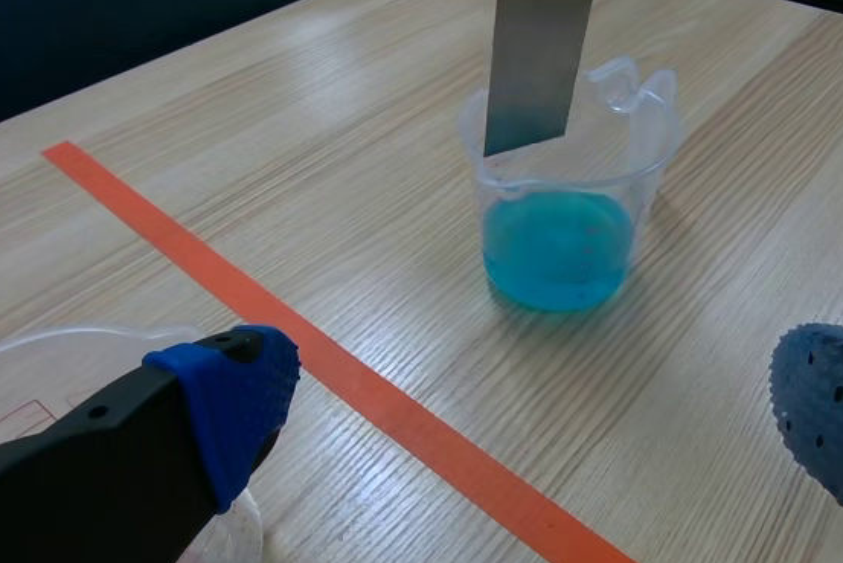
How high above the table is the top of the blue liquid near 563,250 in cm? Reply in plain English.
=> It reaches 7.1 cm.
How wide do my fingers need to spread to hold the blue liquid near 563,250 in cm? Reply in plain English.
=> 6.7 cm wide.
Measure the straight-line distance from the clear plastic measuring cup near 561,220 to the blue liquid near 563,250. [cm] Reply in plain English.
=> Straight line: 1.8 cm.
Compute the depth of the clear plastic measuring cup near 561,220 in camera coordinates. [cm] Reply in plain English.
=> That's 24.6 cm.
